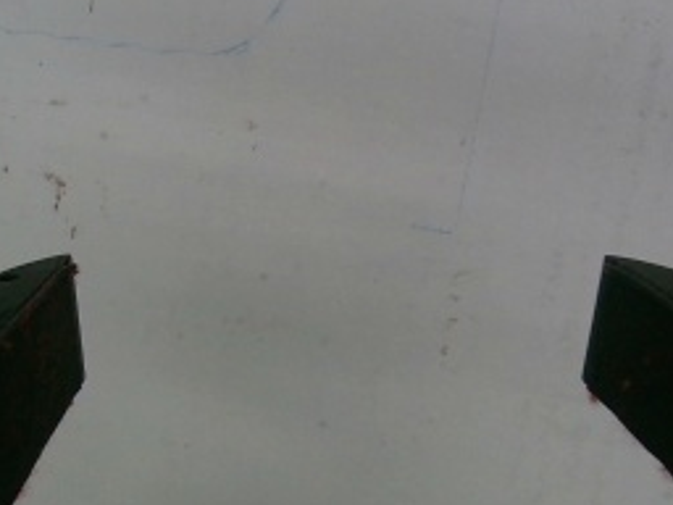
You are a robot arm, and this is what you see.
How far from the camera would you say the surface at column 666, row 130 is?
A: 374 millimeters
B: 232 millimeters
B
How far away from the viewer does the mat at pixel column 314, row 130 sit?
A: 469 millimeters
B: 121 millimeters
C: 239 millimeters
D: 62 millimeters
C
camera to the surface at column 369, row 361 distance pls
A: 479 millimeters
B: 884 millimeters
C: 259 millimeters
D: 1633 millimeters
C
Does the surface at column 156, row 453 lie farther from the camera than the surface at column 511, row 127?
A: No
B: Yes
B
distance camera the surface at column 390, row 466
A: 269 millimeters
B: 127 millimeters
C: 1203 millimeters
D: 569 millimeters
A
What distance is the surface at column 587, row 80 from the camera at?
A: 146 millimeters
B: 362 millimeters
C: 230 millimeters
C
At what distance from the camera does the surface at column 19, row 140 appear?
A: 246 millimeters
B: 389 millimeters
C: 618 millimeters
A
